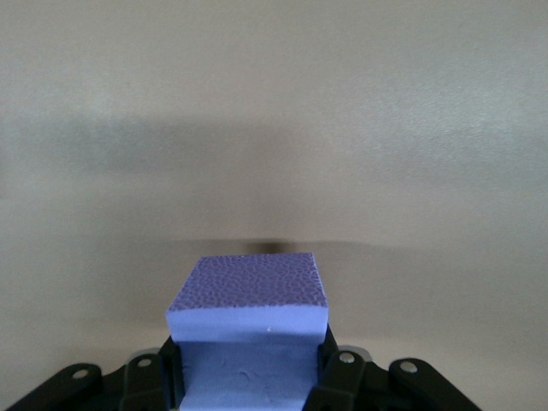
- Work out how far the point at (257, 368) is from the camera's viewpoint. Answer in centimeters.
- 12.6 cm
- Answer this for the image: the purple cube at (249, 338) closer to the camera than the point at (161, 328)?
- yes
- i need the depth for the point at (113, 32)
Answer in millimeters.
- 189 mm
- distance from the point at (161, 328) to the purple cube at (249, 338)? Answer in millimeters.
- 127 mm
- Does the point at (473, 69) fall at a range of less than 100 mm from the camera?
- no
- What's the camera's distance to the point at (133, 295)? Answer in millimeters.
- 222 mm
